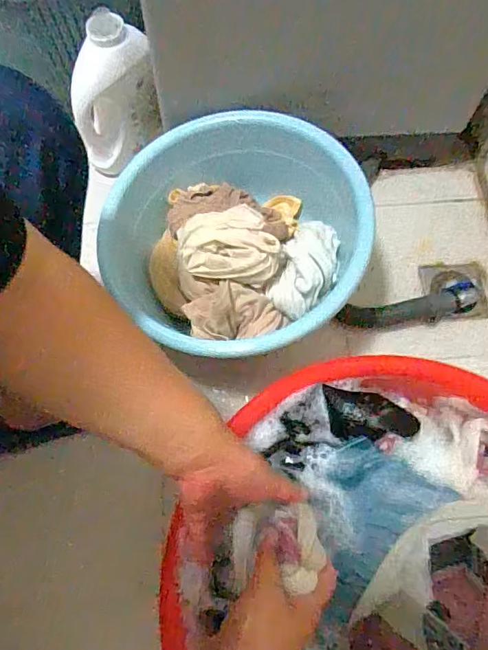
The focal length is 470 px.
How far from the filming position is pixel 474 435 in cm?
56.5

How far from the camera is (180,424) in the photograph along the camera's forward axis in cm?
38.3

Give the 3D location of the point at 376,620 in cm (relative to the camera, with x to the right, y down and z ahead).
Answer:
(13.0, 28.9, 46.1)

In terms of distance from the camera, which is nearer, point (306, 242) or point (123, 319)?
point (123, 319)

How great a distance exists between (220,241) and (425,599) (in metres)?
0.464

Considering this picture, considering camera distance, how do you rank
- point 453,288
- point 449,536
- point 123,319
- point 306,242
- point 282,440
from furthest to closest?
point 453,288
point 306,242
point 282,440
point 449,536
point 123,319

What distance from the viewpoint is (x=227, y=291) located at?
661mm

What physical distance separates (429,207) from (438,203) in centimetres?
2.0

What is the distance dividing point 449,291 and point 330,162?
0.286 metres

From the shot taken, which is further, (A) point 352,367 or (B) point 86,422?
(A) point 352,367

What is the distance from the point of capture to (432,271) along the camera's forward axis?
81.5cm

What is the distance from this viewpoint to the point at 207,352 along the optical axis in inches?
23.14

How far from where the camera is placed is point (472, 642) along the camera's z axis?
42.9cm

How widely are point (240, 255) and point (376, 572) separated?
1.333 feet

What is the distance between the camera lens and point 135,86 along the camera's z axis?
79.5 centimetres

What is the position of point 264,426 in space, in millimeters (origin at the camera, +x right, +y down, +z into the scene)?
(24, 121, 564)

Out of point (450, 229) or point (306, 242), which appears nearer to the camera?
point (306, 242)

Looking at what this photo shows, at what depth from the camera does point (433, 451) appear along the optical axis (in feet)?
1.773

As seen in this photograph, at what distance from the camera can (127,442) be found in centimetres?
38.5

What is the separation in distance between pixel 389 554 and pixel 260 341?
10.68 inches

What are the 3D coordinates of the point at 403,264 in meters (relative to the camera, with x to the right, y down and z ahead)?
(0.274, -0.104, 0.813)

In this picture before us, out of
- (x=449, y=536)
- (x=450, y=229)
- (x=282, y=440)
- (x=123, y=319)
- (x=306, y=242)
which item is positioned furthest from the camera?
(x=450, y=229)

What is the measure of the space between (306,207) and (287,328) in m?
0.289
